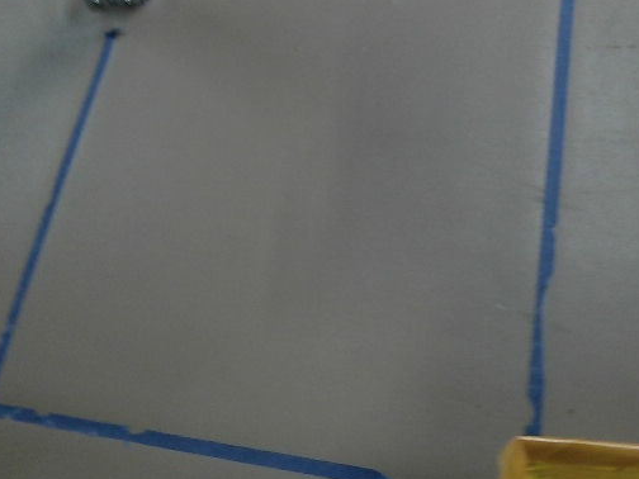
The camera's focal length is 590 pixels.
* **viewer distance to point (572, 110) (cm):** 42.3
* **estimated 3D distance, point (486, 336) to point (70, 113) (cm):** 39.2
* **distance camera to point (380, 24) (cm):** 48.5
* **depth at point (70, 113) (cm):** 51.8
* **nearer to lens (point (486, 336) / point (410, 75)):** point (486, 336)
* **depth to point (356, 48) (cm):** 48.1
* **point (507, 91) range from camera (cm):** 43.9
